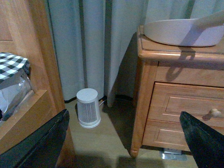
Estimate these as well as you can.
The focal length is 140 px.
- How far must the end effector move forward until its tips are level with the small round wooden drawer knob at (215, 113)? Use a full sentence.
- The forward offset of the small round wooden drawer knob at (215, 113) from the gripper's fingertips along the tool axis is 9.1 inches.
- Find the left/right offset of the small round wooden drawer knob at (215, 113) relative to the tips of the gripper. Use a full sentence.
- The off-center distance of the small round wooden drawer knob at (215, 113) from the gripper centerline is 11.6 inches right.
